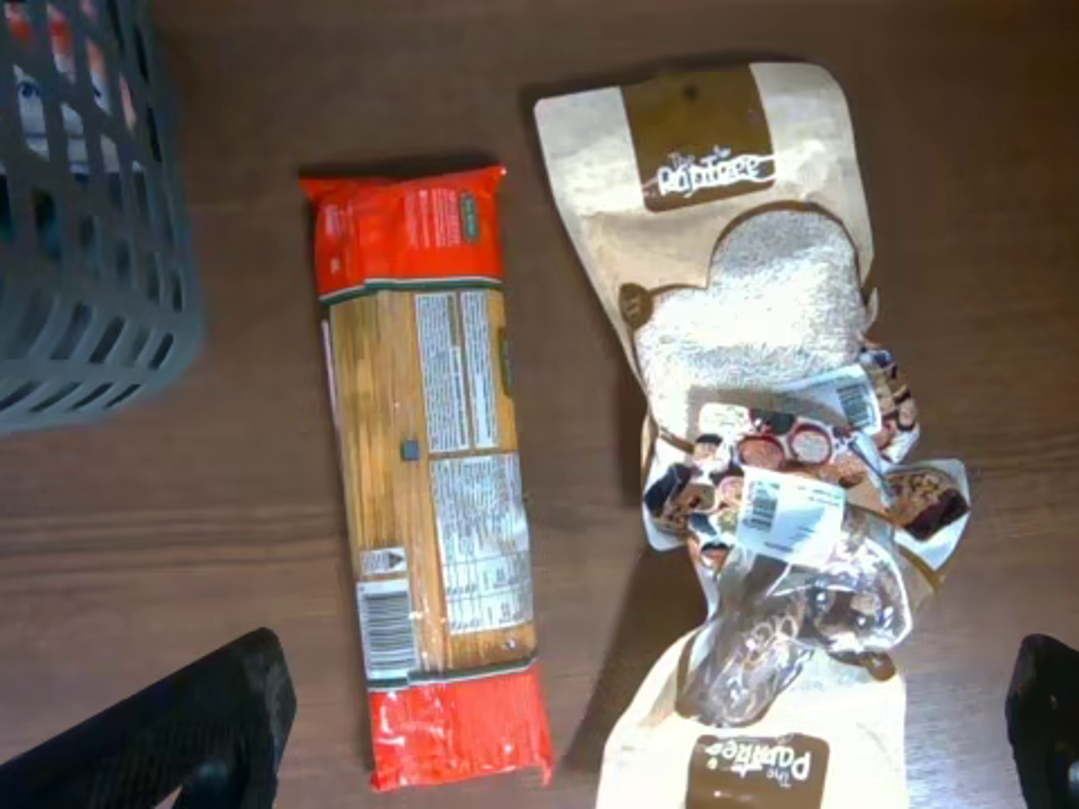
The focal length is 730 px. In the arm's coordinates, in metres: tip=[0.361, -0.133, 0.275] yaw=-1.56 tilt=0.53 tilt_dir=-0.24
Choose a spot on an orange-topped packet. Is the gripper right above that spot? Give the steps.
Orange-topped packet: pixel (405, 234)
Spot straight below the gripper: (576, 514)
Gap right in the image ~ -0.083 m
Gap up in the image ~ 0.132 m
Image right, in the arm's axes = (cos(yaw), sin(yaw)) = (cos(-1.56), sin(-1.56)) = (0.011, -1.000)
Image up, in the arm's axes = (-sin(yaw), cos(yaw)) = (1.000, 0.011)
Move = gap right * image right + gap up * image up = -0.083 * (0.011, -1.000) + 0.132 * (1.000, 0.011) = (0.131, 0.084) m
Target = tip + move = (0.361, -0.133) + (0.131, 0.084) = (0.492, -0.049) m
Length of the move = sqrt(0.131**2 + 0.084**2) = 0.156 m
Lined up (within 0.02 m)? 0.156 >= 0.02, so no
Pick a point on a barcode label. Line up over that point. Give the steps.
Barcode label: pixel (385, 625)
Spot straight below the gripper: (576, 514)
Gap right in the image ~ -0.087 m
Gap up in the image ~ -0.048 m
Image right, in the arm's axes = (cos(yaw), sin(yaw)) = (cos(-1.56), sin(-1.56)) = (0.011, -1.000)
Image up, in the arm's axes = (-sin(yaw), cos(yaw)) = (1.000, 0.011)
Move = gap right * image right + gap up * image up = -0.087 * (0.011, -1.000) + (-0.048) * (1.000, 0.011) = (-0.049, 0.086) m
Target = tip + move = (0.361, -0.133) + (-0.049, 0.086) = (0.312, -0.047) m
Length of the move = sqrt((-0.049)**2 + 0.086**2) = 0.099 m
Lined up before moving (within 0.02 m)? 0.099 >= 0.02, so no
